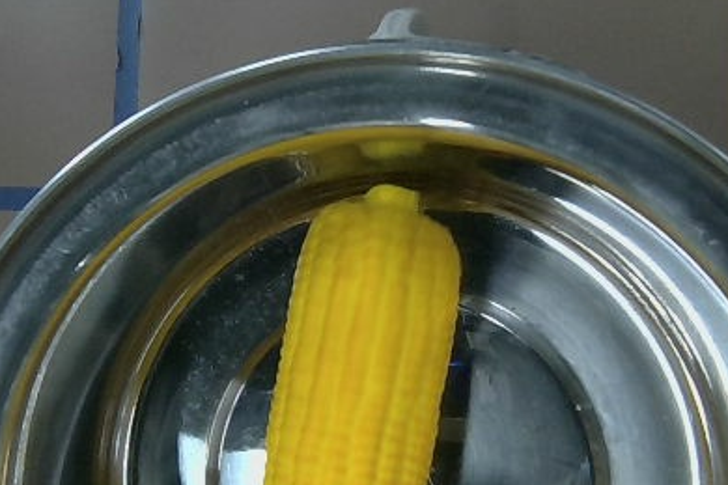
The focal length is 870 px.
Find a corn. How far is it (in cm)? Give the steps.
Position in the image: (372, 312)
Edge pixels: (267, 438), (427, 466)
Size in pixels = √((427 − 267)² + (466 − 438)²) = 162 px
Actual size ≈ 4.6 cm
Distance = focal length × actual size / size in pixels = 870 × 4.6 / 162 = 24.7 cm
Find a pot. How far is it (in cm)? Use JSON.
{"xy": [680, 387], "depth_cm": 25.4}
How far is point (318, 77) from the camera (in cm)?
21.6
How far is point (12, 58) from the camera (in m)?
0.362
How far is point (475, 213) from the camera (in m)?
0.265
